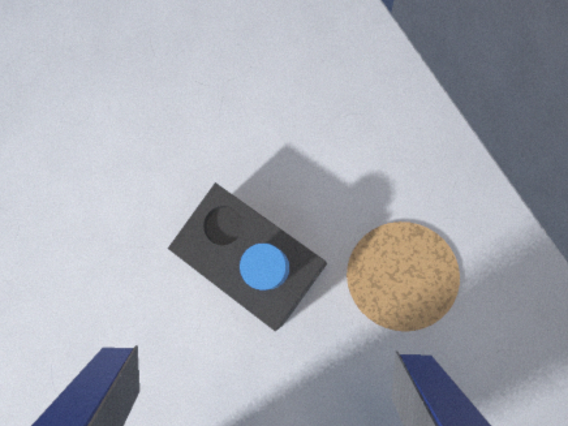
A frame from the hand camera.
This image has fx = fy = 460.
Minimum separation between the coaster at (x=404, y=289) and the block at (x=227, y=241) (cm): 1.6
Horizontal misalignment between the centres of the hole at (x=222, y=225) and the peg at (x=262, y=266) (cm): 4.6
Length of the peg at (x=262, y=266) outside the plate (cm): 2.6
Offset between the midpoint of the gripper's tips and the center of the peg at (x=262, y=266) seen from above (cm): 4.5
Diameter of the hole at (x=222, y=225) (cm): 3.0
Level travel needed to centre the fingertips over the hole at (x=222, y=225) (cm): 9.1
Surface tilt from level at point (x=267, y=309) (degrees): 0
